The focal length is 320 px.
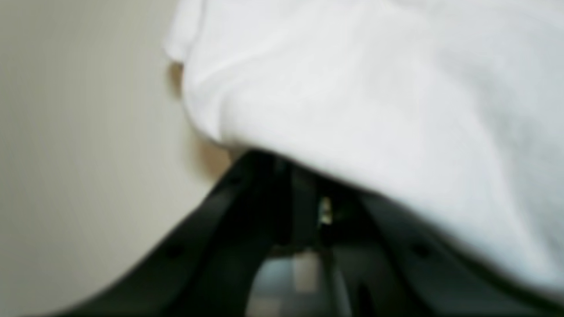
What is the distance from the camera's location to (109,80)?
14.4 centimetres

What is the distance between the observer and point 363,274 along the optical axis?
3.08 inches

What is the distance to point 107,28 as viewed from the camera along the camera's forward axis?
145 millimetres

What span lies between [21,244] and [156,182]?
0.07 m

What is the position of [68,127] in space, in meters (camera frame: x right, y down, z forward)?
(-0.095, -0.014, 0.146)

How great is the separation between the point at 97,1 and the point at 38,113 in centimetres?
5.8

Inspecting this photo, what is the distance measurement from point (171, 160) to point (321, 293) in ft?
0.27

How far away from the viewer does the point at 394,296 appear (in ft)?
0.20

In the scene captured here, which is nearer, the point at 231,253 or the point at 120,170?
the point at 231,253

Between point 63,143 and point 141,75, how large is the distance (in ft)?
0.15

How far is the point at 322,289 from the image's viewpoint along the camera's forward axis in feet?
0.40

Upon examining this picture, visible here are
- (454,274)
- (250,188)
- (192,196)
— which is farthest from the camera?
(192,196)

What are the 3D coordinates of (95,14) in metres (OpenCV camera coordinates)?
(-0.085, -0.066, 0.146)

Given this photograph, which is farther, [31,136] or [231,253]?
[31,136]

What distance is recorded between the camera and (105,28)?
0.476 ft

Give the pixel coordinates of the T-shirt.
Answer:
(389, 53)

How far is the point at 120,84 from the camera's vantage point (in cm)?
14.3

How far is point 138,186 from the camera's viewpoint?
13.9cm
